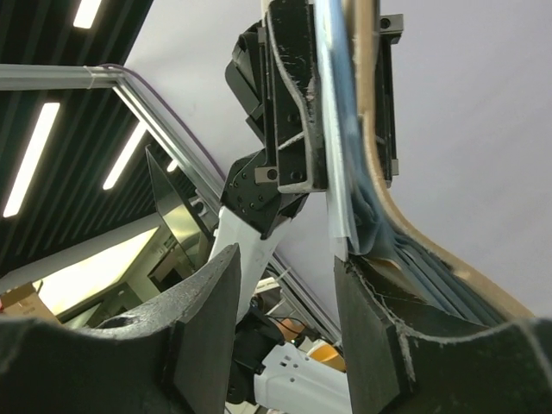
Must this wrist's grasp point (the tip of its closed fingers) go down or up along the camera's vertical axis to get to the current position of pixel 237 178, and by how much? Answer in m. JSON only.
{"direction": "up", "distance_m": 0.042}

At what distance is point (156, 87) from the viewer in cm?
80.8

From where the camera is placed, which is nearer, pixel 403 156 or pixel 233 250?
pixel 233 250

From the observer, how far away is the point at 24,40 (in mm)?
1963

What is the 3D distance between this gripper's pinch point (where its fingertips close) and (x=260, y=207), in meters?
0.176

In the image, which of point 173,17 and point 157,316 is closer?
point 157,316

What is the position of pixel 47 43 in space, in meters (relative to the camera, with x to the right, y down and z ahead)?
(-1.237, -0.885, 2.054)

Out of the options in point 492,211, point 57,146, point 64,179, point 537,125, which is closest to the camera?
point 537,125

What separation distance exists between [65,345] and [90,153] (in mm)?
3593

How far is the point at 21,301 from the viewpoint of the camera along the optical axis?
3.351m

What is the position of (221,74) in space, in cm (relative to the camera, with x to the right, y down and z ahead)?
(-10.3, -25.2, 71.3)

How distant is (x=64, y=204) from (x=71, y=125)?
43.17 inches

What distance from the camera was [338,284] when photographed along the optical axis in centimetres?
12.0

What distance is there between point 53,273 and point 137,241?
1006 mm

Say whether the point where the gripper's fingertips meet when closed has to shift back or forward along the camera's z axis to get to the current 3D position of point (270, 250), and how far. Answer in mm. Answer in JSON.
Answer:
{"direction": "forward", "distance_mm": 226}

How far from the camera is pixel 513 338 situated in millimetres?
33

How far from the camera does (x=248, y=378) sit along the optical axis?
16.70 inches

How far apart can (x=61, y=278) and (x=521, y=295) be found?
4582 millimetres

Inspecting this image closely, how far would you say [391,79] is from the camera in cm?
20.6

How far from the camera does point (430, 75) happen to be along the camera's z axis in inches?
21.18

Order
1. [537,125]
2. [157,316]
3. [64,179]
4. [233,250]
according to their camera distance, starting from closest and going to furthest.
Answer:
1. [157,316]
2. [233,250]
3. [537,125]
4. [64,179]

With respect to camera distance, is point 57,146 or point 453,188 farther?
point 57,146

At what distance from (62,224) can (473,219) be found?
4113 mm

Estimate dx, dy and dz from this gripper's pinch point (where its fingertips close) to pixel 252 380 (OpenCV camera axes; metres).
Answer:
(-0.031, 0.180, 0.274)

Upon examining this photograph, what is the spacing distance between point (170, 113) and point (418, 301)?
79.7 cm

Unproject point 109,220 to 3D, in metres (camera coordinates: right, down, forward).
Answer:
(-1.969, 0.159, 4.501)

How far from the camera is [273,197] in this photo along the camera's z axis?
1.029ft
